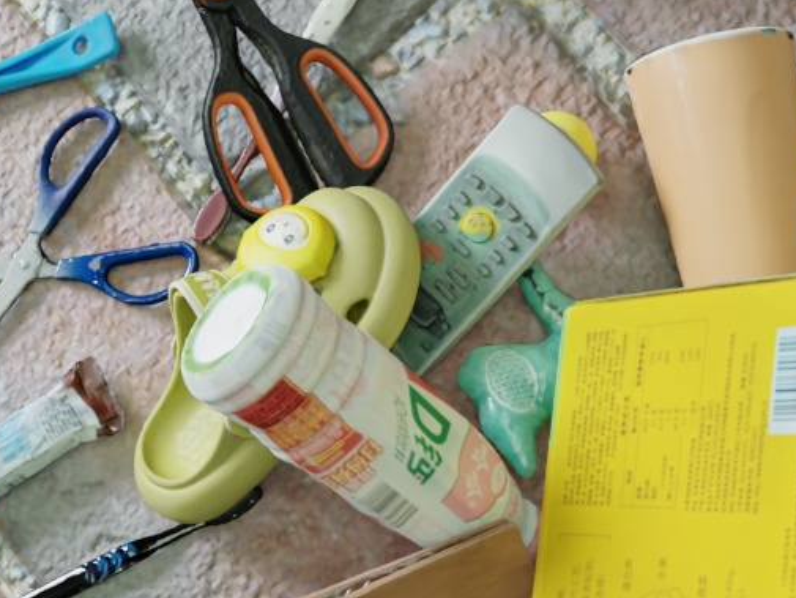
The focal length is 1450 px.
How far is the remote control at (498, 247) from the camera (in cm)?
69.6
